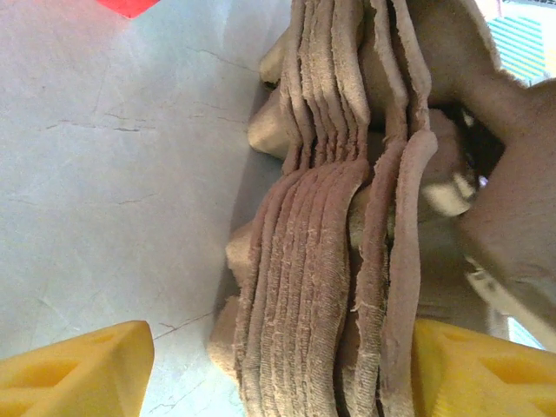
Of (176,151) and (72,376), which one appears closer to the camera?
(72,376)

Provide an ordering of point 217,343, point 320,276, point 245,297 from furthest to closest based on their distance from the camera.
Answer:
point 217,343
point 245,297
point 320,276

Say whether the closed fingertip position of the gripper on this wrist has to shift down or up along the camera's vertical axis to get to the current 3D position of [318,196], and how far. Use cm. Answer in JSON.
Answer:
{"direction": "up", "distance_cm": 3.9}

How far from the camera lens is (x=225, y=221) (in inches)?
6.52

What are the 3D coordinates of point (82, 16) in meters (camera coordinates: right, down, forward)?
(-0.067, -0.068, 0.118)

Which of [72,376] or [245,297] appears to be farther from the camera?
[245,297]

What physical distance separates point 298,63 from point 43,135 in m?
0.096

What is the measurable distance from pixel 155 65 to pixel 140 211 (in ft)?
0.203

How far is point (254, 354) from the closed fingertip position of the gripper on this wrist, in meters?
0.024

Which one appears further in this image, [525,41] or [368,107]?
[525,41]

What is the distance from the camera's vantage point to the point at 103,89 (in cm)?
12.2

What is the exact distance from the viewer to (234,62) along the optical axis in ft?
0.595

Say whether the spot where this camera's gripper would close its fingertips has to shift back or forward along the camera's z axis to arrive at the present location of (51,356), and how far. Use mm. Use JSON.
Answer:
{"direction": "back", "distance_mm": 22}

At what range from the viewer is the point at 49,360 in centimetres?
7.0

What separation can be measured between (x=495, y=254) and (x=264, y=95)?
0.483 feet

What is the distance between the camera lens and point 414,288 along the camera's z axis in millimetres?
80

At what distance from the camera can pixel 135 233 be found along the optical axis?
127 millimetres

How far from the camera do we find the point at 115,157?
124mm

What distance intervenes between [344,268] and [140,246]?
7.7cm

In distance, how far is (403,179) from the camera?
0.286ft

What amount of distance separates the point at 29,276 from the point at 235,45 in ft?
0.480

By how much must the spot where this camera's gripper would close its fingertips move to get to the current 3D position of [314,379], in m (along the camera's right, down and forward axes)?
(0.011, 0.014, 0.005)

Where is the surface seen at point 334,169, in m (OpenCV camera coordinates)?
(0.021, -0.013, 0.115)

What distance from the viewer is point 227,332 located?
142 millimetres

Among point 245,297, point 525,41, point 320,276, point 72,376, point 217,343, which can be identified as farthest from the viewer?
point 525,41

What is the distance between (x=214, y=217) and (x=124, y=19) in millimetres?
88

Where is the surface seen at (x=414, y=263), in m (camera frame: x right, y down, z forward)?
(0.033, 0.013, 0.080)
